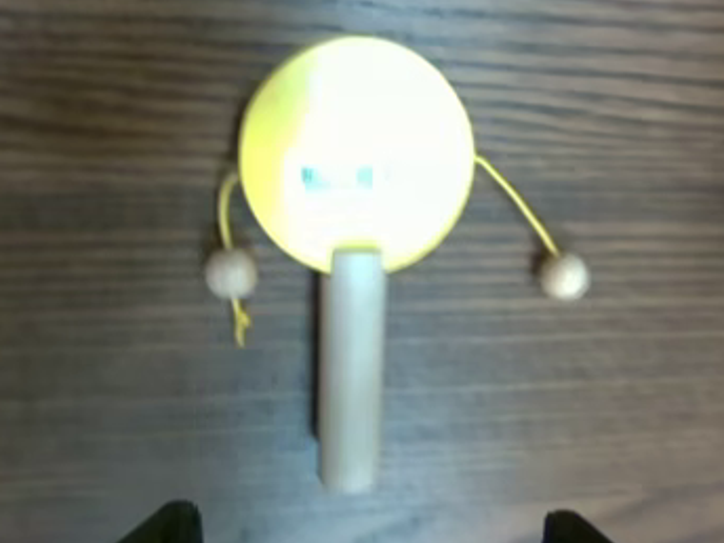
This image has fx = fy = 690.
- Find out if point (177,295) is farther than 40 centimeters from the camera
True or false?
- false
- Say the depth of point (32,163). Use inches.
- 5.8 inches
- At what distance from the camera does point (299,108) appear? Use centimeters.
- 14.3 centimeters
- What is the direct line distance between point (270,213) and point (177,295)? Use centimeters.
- 3.2 centimeters
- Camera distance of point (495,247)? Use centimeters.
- 16.8 centimeters
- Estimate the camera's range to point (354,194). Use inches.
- 5.8 inches
